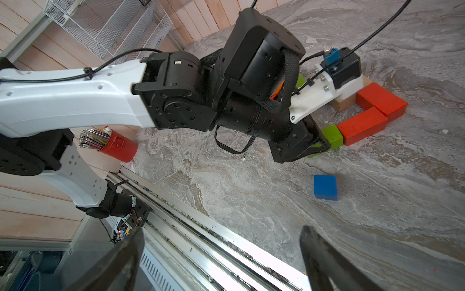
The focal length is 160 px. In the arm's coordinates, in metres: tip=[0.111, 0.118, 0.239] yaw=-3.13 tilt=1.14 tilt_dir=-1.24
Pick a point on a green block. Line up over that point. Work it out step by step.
Green block: pixel (330, 131)
Spot straight below the gripper: (303, 250)
Offset right in the picture ≈ 0.088 m
Offset up in the picture ≈ 0.165 m
Picture right, in the arm's axes = (cos(yaw), sin(yaw)) = (cos(-3.13), sin(-3.13)) = (-1.000, -0.012)
Picture up, in the arm's axes = (-sin(yaw), cos(yaw)) = (0.012, -1.000)
Move = offset right × picture right + offset up × picture up = 0.088 × (-1.000, -0.012) + 0.165 × (0.012, -1.000) = (-0.086, -0.166) m
Target = tip + move = (0.111, 0.118) + (-0.086, -0.166) = (0.025, -0.048) m
Distance to move = √((-0.086)² + (-0.166)²) = 0.187 m
Lined up before moving (within 0.02 m)? 0.187 ≥ 0.02, so no
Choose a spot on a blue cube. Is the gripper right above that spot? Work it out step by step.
Blue cube: pixel (325, 189)
Spot straight below the gripper: (303, 250)
Offset right in the picture ≈ 0.054 m
Offset up in the picture ≈ 0.075 m
Picture right, in the arm's axes = (cos(yaw), sin(yaw)) = (cos(-3.13), sin(-3.13)) = (-1.000, -0.012)
Picture up, in the arm's axes = (-sin(yaw), cos(yaw)) = (0.012, -1.000)
Move = offset right × picture right + offset up × picture up = 0.054 × (-1.000, -0.012) + 0.075 × (0.012, -1.000) = (-0.053, -0.076) m
Target = tip + move = (0.111, 0.118) + (-0.053, -0.076) = (0.058, 0.042) m
Distance to move = √((-0.053)² + (-0.076)²) = 0.093 m
Lined up (within 0.02 m)? 0.093 ≥ 0.02, so no
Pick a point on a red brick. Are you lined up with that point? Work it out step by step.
Red brick: pixel (368, 122)
Spot straight below the gripper: (303, 250)
Offset right in the picture ≈ 0.142 m
Offset up in the picture ≈ 0.162 m
Picture right, in the arm's axes = (cos(yaw), sin(yaw)) = (cos(-3.13), sin(-3.13)) = (-1.000, -0.012)
Picture up, in the arm's axes = (-sin(yaw), cos(yaw)) = (0.012, -1.000)
Move = offset right × picture right + offset up × picture up = 0.142 × (-1.000, -0.012) + 0.162 × (0.012, -1.000) = (-0.140, -0.164) m
Target = tip + move = (0.111, 0.118) + (-0.140, -0.164) = (-0.029, -0.046) m
Distance to move = √((-0.140)² + (-0.164)²) = 0.216 m
Lined up (within 0.02 m)? 0.216 ≥ 0.02, so no
